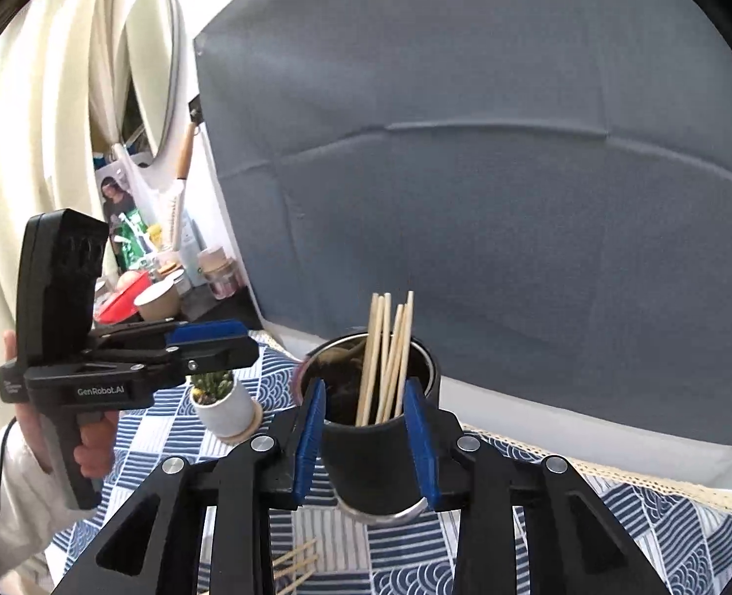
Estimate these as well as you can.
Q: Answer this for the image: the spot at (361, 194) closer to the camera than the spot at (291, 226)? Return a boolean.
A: True
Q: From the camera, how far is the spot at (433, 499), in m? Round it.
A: 0.06
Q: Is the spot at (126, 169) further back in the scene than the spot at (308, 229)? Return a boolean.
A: True
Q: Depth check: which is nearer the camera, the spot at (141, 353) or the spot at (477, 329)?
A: spot at (141, 353)
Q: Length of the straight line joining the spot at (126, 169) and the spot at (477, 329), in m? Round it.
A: 1.22
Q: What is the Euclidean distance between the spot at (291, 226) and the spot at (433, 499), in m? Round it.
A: 0.42
